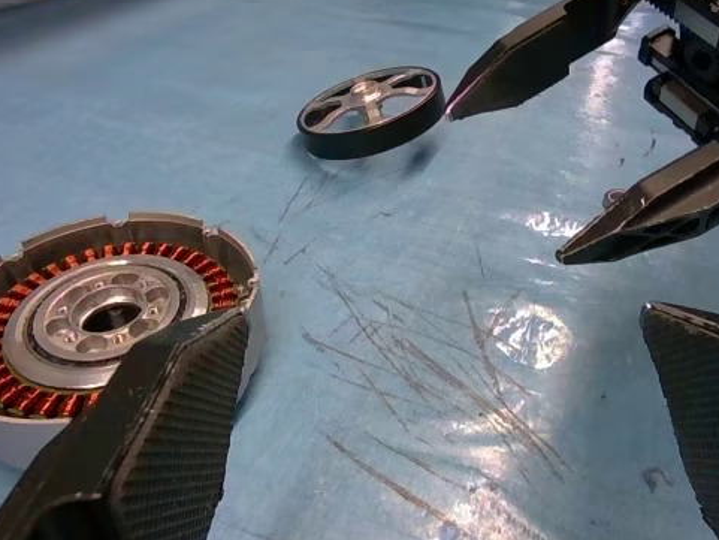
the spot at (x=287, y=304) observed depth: 9 inches.
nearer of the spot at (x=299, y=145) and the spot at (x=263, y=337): The spot at (x=263, y=337).
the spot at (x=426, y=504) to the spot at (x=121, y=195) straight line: 8 inches.
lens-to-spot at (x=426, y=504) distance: 6 inches.
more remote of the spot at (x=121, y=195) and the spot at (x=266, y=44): The spot at (x=266, y=44).
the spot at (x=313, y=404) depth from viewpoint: 7 inches.
